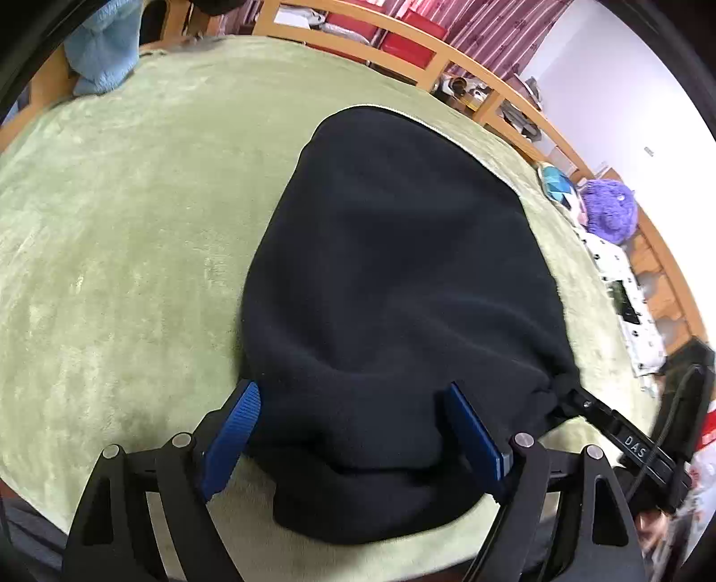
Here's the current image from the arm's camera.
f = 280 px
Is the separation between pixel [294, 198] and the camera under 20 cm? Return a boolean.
True
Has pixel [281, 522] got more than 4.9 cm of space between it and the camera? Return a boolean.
True
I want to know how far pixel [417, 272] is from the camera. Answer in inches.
6.3 in.
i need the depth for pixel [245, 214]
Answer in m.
0.209 m.
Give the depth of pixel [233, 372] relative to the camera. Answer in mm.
149 mm.
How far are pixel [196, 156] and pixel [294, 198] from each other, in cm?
17.8 cm.
